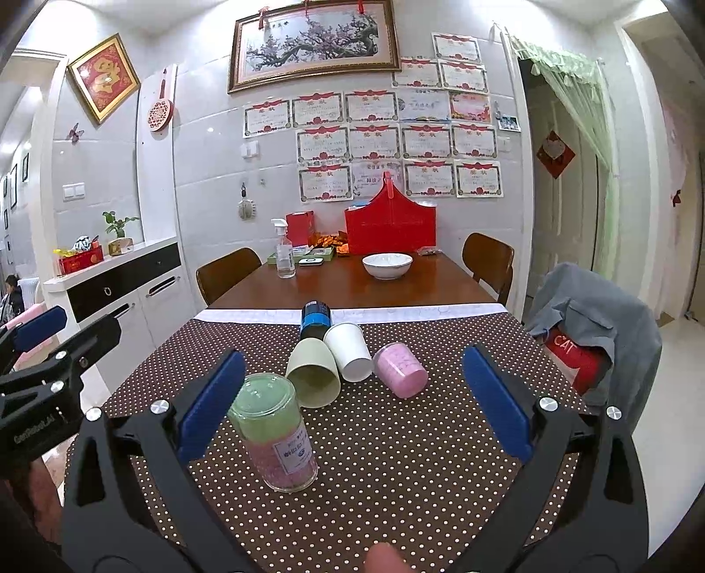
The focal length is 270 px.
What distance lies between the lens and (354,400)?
369 mm

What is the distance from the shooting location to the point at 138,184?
4.353 feet

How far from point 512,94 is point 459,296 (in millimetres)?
1309

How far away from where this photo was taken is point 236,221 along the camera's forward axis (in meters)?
1.418

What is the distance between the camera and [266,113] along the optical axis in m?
1.234

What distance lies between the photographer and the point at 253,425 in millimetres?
184

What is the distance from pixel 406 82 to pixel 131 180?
70.86 inches

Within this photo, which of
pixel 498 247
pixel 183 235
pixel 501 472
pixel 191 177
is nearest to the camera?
pixel 501 472

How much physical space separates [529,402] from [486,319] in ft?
1.819

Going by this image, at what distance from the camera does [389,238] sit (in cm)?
120.1

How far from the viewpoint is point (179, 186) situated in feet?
4.481

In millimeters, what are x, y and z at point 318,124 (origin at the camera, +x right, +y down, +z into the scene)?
(-186, -759, 1249)

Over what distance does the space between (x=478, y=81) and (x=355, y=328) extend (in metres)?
1.482

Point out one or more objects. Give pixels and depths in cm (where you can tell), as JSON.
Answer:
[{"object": "blue band", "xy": [315, 318]}, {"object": "white bowl", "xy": [387, 265]}, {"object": "spray bottle", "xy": [284, 251], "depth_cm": 95.9}, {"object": "pink cup", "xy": [401, 369], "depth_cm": 35.7}, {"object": "dotted tablecloth", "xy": [397, 463], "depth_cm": 25.6}, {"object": "white cup", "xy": [350, 351], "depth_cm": 40.9}]

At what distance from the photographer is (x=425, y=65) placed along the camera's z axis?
1.109m

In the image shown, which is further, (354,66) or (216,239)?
(216,239)

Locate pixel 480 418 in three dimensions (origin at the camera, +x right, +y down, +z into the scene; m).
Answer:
(0.170, 0.197, 0.301)
